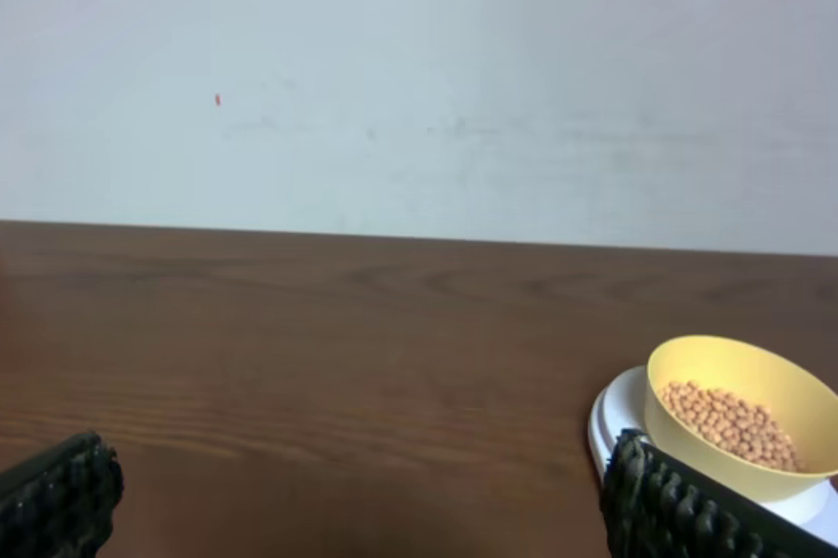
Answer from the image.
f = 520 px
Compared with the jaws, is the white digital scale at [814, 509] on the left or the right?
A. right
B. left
A
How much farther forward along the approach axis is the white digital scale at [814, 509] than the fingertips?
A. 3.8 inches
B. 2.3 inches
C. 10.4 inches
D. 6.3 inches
D
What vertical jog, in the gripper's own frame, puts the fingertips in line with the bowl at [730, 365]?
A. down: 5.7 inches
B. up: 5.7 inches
A
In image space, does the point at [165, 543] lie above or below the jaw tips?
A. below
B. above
A
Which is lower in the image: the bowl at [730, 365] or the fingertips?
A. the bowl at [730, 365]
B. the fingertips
B
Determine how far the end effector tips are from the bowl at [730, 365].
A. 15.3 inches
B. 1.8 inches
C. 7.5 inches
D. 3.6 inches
A
